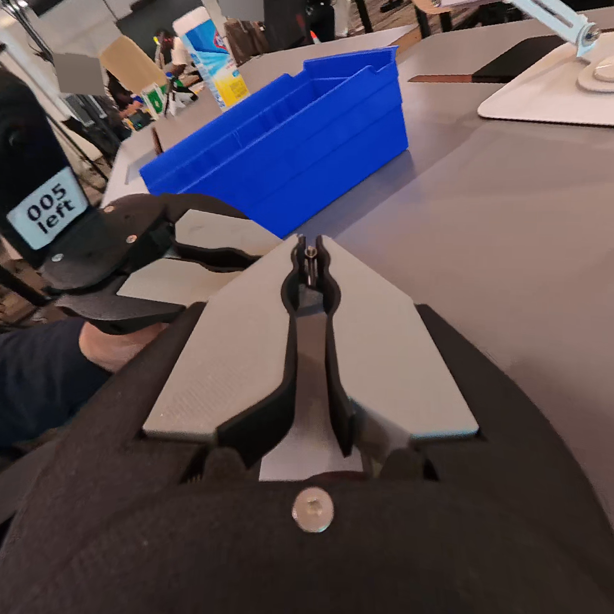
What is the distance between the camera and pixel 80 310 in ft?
0.541

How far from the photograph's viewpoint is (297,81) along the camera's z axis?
46.0 centimetres

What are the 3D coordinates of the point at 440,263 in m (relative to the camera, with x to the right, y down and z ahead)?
(0.097, -0.034, 0.247)

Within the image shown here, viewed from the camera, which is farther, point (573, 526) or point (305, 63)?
point (305, 63)

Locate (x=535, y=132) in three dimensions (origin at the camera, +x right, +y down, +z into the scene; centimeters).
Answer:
(20.7, -16.0, 29.3)

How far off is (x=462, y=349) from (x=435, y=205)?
242 millimetres

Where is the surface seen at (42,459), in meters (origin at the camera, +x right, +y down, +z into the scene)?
(-0.366, 0.204, 0.513)

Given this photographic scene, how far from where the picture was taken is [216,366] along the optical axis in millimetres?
79

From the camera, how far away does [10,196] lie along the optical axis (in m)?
0.157

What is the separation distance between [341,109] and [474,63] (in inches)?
11.73

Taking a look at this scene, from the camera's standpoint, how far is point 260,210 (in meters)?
0.333

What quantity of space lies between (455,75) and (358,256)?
1.198 feet

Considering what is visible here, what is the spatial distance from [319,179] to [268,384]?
0.308m

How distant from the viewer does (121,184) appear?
855 mm

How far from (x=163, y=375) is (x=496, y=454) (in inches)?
2.60

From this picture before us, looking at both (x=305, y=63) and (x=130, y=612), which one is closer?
(x=130, y=612)

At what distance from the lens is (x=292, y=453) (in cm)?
20.8

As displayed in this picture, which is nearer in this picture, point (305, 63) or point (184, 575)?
point (184, 575)

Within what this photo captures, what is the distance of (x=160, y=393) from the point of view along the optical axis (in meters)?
0.073

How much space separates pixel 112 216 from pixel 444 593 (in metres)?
0.219

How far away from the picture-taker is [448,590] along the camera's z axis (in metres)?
0.046
